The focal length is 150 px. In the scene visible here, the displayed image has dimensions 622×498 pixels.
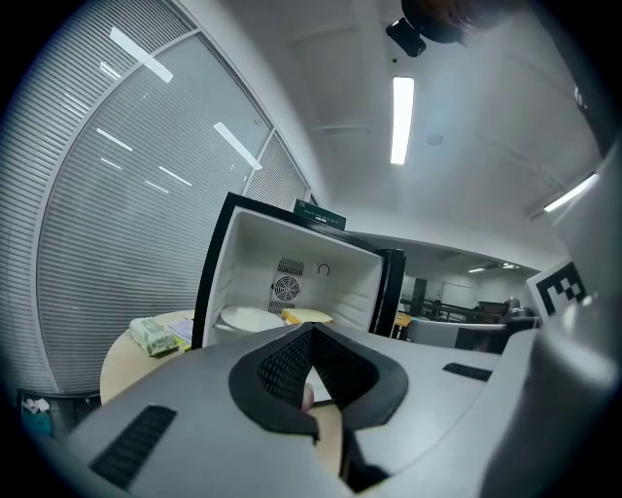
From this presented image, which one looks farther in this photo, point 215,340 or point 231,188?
point 231,188

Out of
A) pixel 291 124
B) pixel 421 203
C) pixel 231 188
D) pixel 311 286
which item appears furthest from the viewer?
pixel 421 203

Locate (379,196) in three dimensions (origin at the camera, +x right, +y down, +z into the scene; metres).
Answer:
(1.403, -1.082, 2.735)

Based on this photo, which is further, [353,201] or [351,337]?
[353,201]

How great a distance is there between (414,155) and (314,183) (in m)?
1.686

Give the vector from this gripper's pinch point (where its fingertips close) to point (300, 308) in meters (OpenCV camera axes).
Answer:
(-0.042, 0.152, 0.382)

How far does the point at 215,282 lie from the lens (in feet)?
0.744

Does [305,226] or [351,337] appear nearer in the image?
[351,337]

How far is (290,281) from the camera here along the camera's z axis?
0.474 m

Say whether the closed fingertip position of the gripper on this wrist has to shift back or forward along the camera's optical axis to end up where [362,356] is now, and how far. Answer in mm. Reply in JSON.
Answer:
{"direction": "back", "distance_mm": 48}

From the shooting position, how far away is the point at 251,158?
1.069 meters

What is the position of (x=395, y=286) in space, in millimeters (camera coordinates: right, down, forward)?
(217, 93, 341)

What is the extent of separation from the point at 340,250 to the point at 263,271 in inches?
9.91

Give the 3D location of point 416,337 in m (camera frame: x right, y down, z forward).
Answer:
(0.132, 0.110, 0.144)

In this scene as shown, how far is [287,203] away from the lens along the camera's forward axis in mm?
1701

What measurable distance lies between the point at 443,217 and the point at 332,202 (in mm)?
2260

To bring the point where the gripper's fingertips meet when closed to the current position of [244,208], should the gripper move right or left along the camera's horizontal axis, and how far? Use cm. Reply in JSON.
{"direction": "left", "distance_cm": 12.9}

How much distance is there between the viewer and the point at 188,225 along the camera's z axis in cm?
73.8

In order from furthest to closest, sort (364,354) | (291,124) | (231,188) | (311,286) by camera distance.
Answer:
(291,124) → (231,188) → (311,286) → (364,354)

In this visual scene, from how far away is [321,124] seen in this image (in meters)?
1.817

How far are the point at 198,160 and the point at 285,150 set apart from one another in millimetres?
1026

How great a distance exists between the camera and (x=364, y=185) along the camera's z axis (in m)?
2.800

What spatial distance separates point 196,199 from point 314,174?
1.816 meters

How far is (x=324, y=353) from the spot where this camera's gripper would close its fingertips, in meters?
0.027

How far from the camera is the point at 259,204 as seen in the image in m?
0.263

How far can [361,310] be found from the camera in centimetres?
38.3

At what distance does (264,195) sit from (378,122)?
187.0cm
